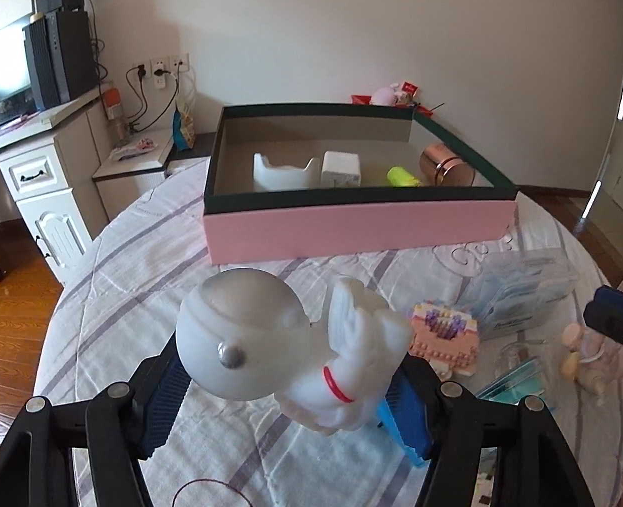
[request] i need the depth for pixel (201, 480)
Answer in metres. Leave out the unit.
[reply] 0.113
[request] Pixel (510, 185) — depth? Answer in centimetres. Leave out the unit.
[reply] 25.3
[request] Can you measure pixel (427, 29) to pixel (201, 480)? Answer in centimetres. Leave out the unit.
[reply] 170.5
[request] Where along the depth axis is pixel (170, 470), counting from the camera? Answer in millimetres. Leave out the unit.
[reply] 114
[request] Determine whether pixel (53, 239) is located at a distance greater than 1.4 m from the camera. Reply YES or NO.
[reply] NO
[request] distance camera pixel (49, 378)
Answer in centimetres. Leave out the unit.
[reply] 13.4
